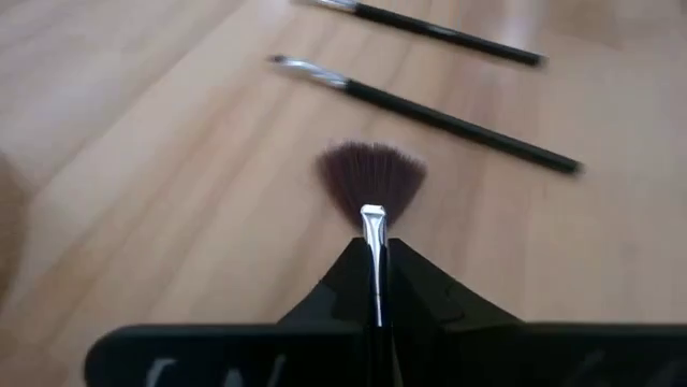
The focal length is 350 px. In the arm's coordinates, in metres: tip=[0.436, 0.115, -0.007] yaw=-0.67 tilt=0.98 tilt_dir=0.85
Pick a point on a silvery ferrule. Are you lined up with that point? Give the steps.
Silvery ferrule: at (373, 228)
Spot straight below the gripper: (378, 257)
Gap right in the image: about -0.001 m
Gap up in the image: about 0.008 m
Image right, in the arm's axes = (cos(yaw), sin(yaw)) = (cos(-0.67), sin(-0.67)) = (0.784, -0.621)
Image up, in the arm's axes = (-sin(yaw), cos(yaw)) = (0.621, 0.784)
Move = gap right * image right + gap up * image up = -0.001 * (0.784, -0.621) + 0.008 * (0.621, 0.784) = (0.004, 0.007) m
New position = tip + move = (0.436, 0.115) + (0.004, 0.007) = (0.440, 0.122) m
Distance to move = sqrt(0.004^2 + 0.007^2) = 0.008 m
Lined up (within 0.02 m)? 0.008 < 0.02, so yes
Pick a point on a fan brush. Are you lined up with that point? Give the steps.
Fan brush: at (370, 183)
Spot straight below the gripper: (378, 257)
Gap right in the image: about -0.002 m
Gap up in the image: about 0.027 m
Image right, in the arm's axes = (cos(yaw), sin(yaw)) = (cos(-0.67), sin(-0.67)) = (0.784, -0.621)
Image up, in the arm's axes = (-sin(yaw), cos(yaw)) = (0.621, 0.784)
Move = gap right * image right + gap up * image up = -0.002 * (0.784, -0.621) + 0.027 * (0.621, 0.784) = (0.015, 0.022) m
New position = tip + move = (0.436, 0.115) + (0.015, 0.022) = (0.451, 0.137) m
Distance to move = sqrt(0.015^2 + 0.022^2) = 0.027 m
Lined up (within 0.02 m)? 0.027 >= 0.02, so no
